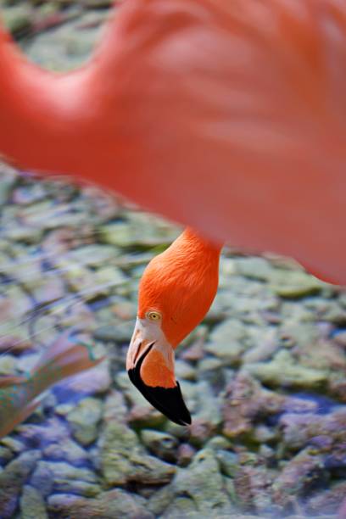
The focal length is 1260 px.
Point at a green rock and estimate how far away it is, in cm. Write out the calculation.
Pixel: (287, 372)
Opposite edges: (245, 365), (326, 379)
Size in pixels = √((326 − 245)² + (379 − 365)²) = 82 px
Real size ≈ 9.0 cm
Distance from the camera = focal length × real size ÷ size in pixels = 1260 × 9.0 ÷ 82 = 138.3 cm
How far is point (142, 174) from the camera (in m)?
0.943
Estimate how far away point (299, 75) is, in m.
0.930
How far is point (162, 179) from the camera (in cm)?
94.1
